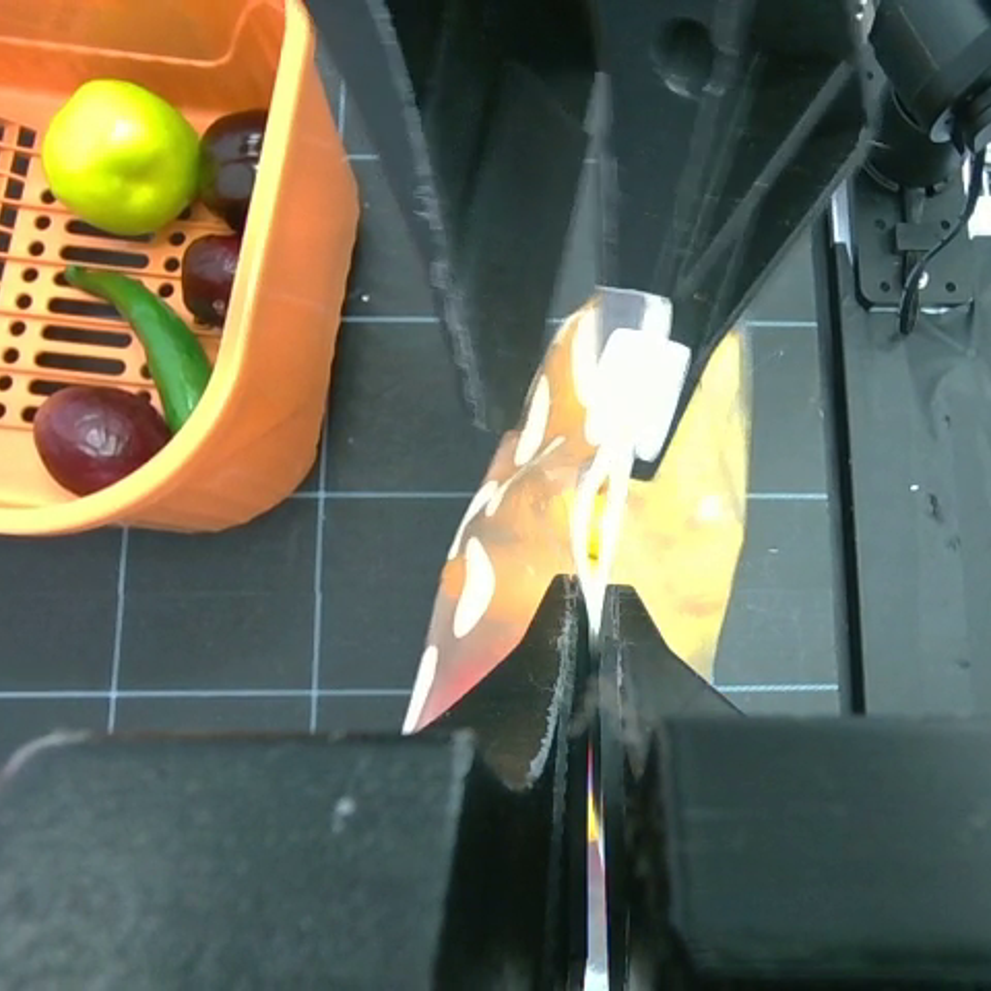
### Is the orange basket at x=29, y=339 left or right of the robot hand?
I'm going with left.

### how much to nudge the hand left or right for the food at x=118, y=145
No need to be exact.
About 0.23 metres left.

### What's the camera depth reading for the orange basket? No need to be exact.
Looks like 0.44 metres.

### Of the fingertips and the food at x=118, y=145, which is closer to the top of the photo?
The food at x=118, y=145 is closer to the top edge than the fingertips.

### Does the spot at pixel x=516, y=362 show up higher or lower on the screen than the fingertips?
The spot at pixel x=516, y=362 is higher in the image.

